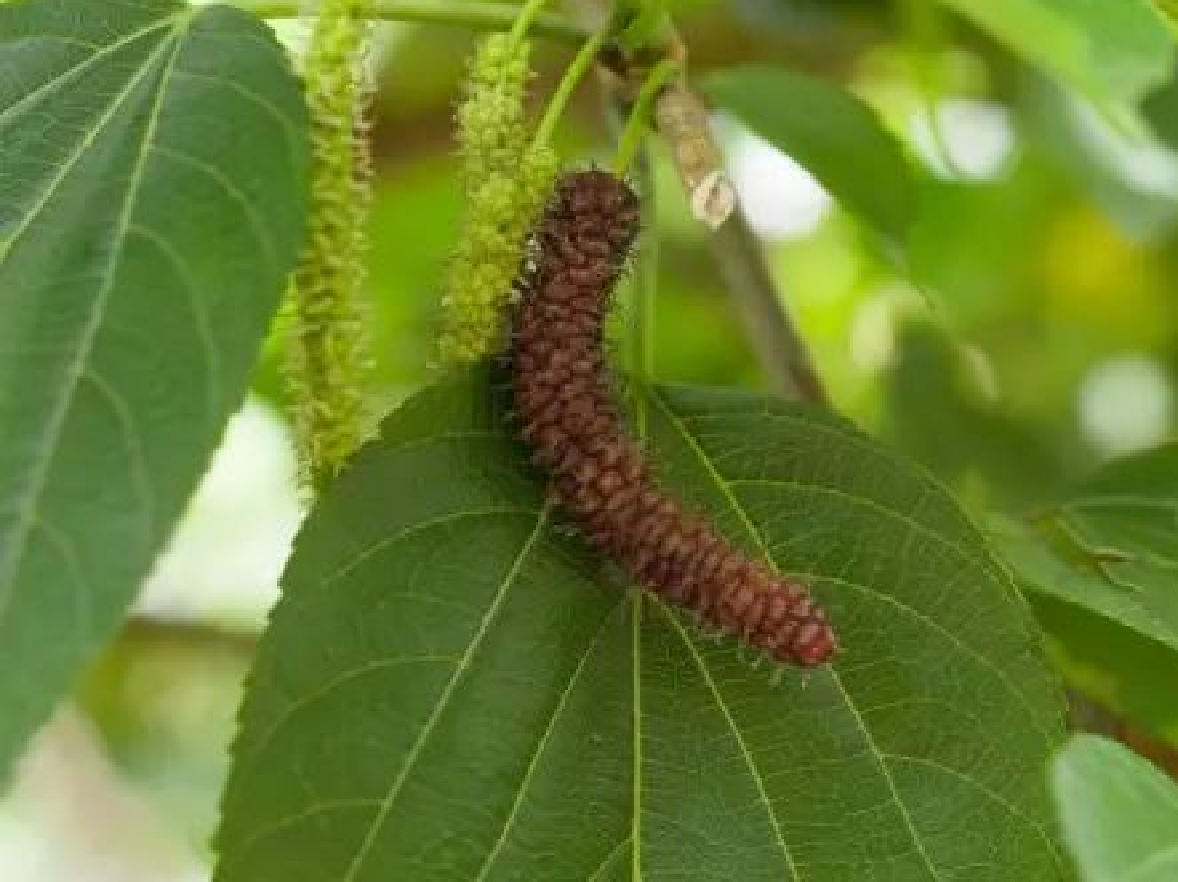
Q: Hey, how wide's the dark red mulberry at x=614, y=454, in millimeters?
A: 13 mm
